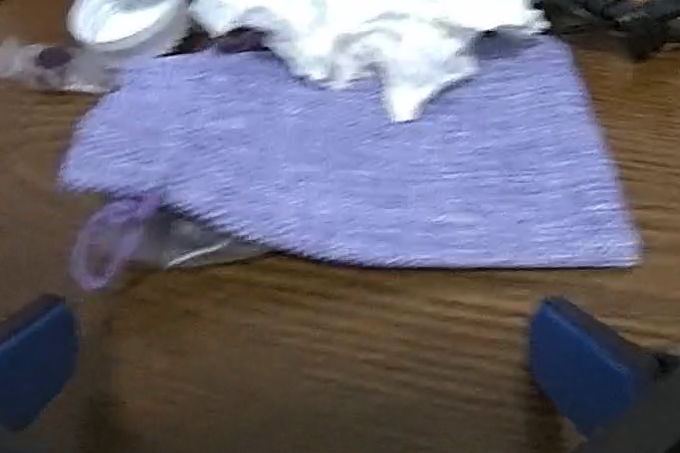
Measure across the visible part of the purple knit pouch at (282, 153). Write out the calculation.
Actual span ≈ 15.0 cm
Endpoints: (67, 153), (609, 153)
Span in pixels = 609 - 67 = 542 px
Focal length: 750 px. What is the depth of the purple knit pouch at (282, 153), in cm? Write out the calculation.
Distance from the camera = focal length * actual span / span in pixels = 750 * 15.0 / 542 = 20.8 cm
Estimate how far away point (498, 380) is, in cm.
15.2
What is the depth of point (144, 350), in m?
0.166
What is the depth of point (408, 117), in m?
0.214
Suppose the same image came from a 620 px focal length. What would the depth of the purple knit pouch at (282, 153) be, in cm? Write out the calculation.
Distance from the camera = focal length * actual span / span in pixels = 620 * 15.0 / 542 = 17.2 cm
